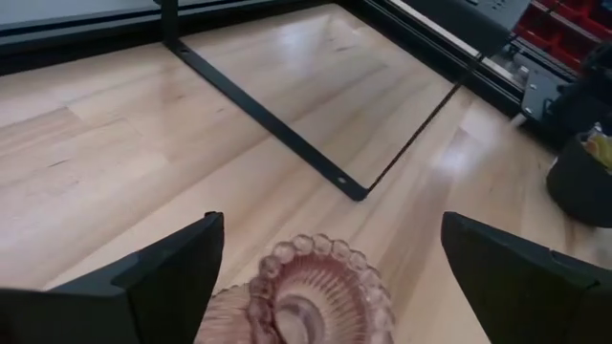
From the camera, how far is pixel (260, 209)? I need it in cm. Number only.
19.4

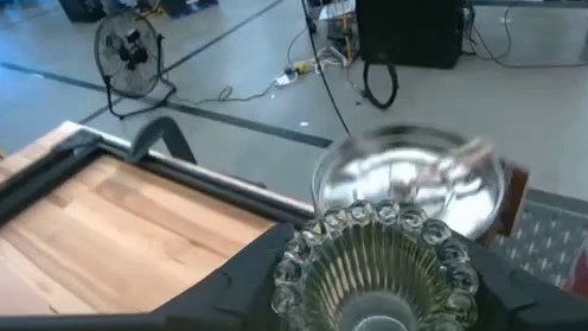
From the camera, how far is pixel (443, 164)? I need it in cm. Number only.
15.4

